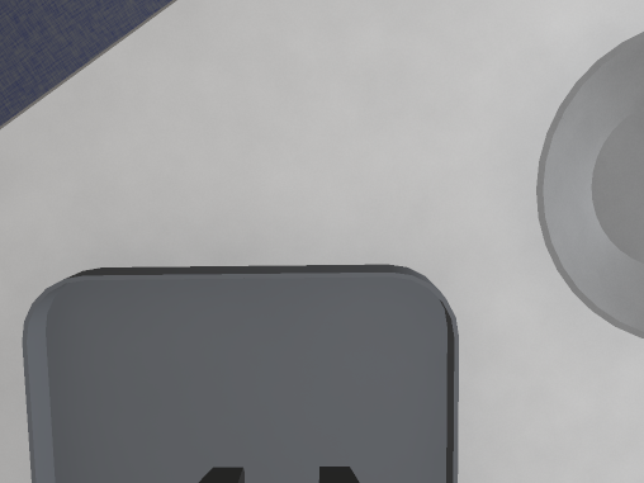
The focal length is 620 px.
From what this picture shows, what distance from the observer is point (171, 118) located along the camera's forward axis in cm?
29.4

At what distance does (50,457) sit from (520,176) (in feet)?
0.87

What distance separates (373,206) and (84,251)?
0.465 ft

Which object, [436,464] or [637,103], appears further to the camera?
[436,464]

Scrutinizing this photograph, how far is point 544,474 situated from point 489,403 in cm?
4.6

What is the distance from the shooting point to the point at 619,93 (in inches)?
10.87

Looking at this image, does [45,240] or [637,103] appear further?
[45,240]

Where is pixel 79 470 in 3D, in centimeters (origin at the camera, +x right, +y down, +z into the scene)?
(-12.1, 11.4, 31.5)

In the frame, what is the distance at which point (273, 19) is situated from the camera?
28.7 cm

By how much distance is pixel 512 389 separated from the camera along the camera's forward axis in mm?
307

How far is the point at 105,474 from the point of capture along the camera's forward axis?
1.033 ft

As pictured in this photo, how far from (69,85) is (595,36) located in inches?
9.71

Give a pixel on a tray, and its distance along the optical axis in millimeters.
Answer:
(241, 393), 308 millimeters

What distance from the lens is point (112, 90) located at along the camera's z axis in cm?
29.3

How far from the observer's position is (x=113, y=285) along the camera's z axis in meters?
0.30

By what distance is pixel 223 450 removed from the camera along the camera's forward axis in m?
0.31

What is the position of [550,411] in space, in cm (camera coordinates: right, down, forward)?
(11.3, 8.4, 30.8)
